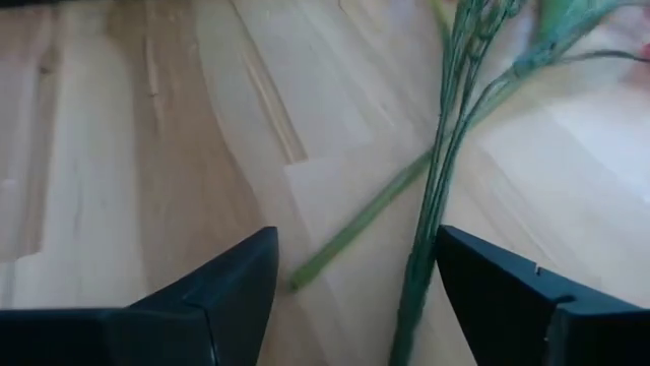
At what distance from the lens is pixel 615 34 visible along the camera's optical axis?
0.666 ft

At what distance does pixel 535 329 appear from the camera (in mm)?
63

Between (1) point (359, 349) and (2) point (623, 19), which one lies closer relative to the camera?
(1) point (359, 349)

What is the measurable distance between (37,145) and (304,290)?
0.428ft

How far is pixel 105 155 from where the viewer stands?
5.39 inches

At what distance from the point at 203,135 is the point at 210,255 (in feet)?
0.191

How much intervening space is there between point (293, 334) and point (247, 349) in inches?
0.98

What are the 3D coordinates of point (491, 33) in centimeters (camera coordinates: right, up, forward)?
(9.0, 8.5, 18.5)

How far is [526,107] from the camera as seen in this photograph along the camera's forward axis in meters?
0.161

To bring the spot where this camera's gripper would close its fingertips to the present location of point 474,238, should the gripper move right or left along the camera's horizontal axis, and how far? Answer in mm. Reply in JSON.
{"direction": "right", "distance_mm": 31}

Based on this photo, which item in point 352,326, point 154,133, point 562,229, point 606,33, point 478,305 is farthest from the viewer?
point 606,33

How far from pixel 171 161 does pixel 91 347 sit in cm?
11.3

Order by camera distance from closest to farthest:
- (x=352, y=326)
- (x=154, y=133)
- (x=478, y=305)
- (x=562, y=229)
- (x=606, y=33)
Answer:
(x=478, y=305) → (x=352, y=326) → (x=562, y=229) → (x=154, y=133) → (x=606, y=33)

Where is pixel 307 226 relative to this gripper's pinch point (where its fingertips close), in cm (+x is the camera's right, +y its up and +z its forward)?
(-1.9, 0.3, 1.2)

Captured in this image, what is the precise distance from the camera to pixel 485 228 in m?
0.124

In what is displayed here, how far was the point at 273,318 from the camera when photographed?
10.2 centimetres

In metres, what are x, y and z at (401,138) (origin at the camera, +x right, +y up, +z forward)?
(0.032, 0.020, 0.149)

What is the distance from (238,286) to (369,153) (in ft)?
0.291

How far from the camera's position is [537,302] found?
0.203 ft

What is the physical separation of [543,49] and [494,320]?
0.564 feet

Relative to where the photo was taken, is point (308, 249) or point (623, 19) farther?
point (623, 19)

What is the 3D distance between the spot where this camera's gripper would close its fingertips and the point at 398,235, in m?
0.018

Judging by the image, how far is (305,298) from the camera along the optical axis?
10.6 cm

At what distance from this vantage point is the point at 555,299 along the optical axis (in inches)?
2.39

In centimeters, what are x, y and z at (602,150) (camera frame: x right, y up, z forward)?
(12.4, 1.5, 14.9)

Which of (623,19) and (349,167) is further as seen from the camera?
(623,19)

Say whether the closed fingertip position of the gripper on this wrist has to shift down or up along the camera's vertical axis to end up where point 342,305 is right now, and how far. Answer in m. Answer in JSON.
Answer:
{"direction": "down", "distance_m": 0.021}
